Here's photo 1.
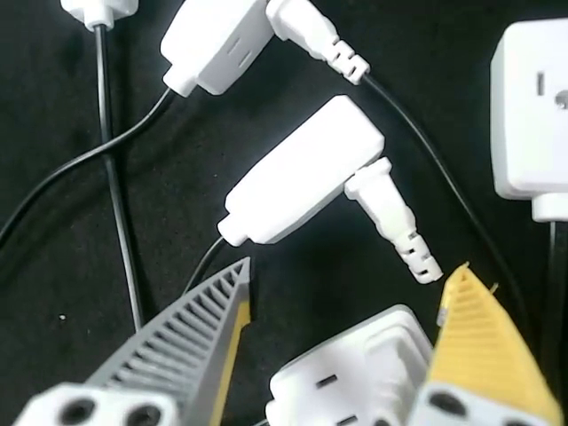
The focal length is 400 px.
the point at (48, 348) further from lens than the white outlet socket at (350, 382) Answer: yes
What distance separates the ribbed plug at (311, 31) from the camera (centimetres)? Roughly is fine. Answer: 13 centimeters
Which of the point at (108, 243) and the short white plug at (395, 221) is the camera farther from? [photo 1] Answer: the point at (108, 243)
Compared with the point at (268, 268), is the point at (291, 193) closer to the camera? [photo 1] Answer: yes
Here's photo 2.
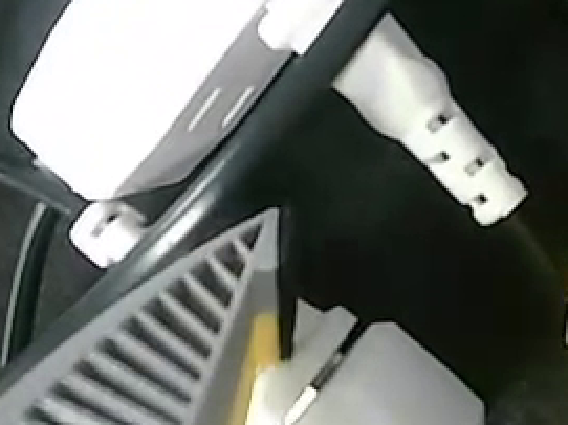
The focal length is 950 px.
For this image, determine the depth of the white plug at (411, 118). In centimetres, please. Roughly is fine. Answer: 12 centimeters
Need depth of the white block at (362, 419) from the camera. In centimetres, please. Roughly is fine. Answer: 12 centimeters
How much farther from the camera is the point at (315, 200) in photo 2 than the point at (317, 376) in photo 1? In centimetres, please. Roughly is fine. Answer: 2 centimeters
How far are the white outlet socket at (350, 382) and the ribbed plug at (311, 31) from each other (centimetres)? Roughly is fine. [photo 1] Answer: 11 centimeters
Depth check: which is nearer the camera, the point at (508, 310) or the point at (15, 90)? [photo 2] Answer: the point at (508, 310)
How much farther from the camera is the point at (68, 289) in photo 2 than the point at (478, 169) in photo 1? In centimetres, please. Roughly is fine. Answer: 4 centimeters
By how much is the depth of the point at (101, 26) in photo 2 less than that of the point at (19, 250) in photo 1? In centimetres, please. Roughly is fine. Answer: 5 centimeters
